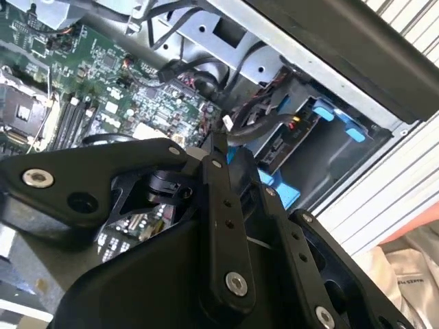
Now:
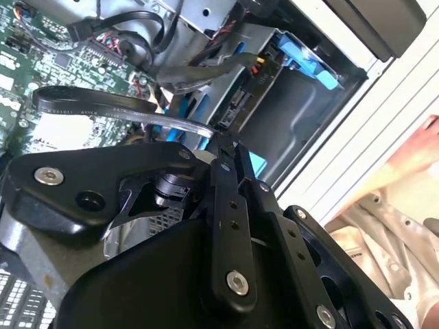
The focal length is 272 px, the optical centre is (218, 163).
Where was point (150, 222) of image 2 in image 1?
hidden
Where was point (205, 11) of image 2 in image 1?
[260, 68]
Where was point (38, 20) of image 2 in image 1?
[138, 65]
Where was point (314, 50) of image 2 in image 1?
[345, 111]
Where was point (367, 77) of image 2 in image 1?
[392, 136]
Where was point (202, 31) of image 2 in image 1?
[256, 83]
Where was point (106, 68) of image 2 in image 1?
[183, 99]
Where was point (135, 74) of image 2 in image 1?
[204, 104]
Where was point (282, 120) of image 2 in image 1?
[323, 156]
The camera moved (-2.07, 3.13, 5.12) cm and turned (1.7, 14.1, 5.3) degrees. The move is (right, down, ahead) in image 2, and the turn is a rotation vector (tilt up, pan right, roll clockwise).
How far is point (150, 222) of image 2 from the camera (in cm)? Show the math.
In image 1: hidden, so can't triangulate
Depth by eye ≈ 22.1 cm
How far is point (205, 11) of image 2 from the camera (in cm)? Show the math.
In image 1: (260, 68)
Lens distortion: small
Corrected for the turn = (260, 68) rotated by (-1.7, -14.1, -5.3) degrees = (184, 77)
Disparity in y = 77 - 11 = 66 px
Pixels from centre = 77 - 163 = -86 px
Depth = (focal length × move down - pixels from centre × move ahead) / disparity = (272 × 3.13 - (-86) × 5.12) / 66 = (851.36 - (-440.32)) / 66 = 1291.68 / 66 = 19.6 cm
